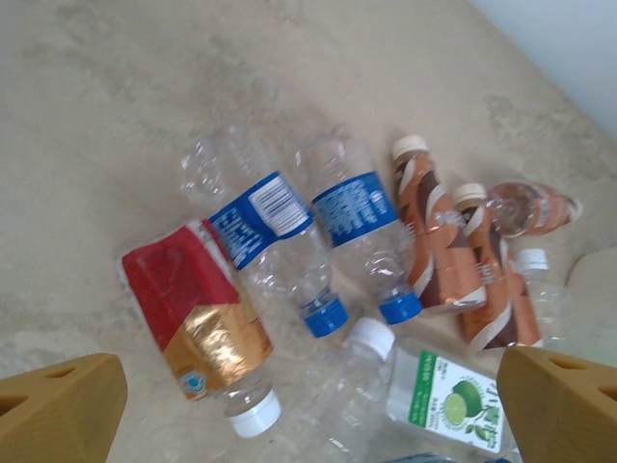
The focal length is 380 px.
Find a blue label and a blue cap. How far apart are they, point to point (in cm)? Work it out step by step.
Blue label: pixel (354, 207), depth: about 27.3 cm
Blue cap: pixel (397, 309), depth: about 28.2 cm
Difference across the image: about 8.3 cm
Depth difference = 28.2 - 27.3 = 0.9 cm
Straight-line distance = sqrt(difference across the image^2 + depth difference^2) = sqrt(8.3^2 + 0.9^2) = 8.3 cm
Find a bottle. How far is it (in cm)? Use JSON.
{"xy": [444, 279], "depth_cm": 29.0}
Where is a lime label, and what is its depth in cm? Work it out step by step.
Pixel: (455, 402)
Edges: (448, 437), (470, 370)
Size in the image = sqrt((470 - 448)^2 + (437 - 370)^2) = 71 px
Physical size: about 5.4 cm
Depth = focal length * physical size / size in the image = 380 * 5.4 / 71 = 28.9 cm
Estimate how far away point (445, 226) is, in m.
0.304
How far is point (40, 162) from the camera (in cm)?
23.6
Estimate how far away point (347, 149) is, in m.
0.288
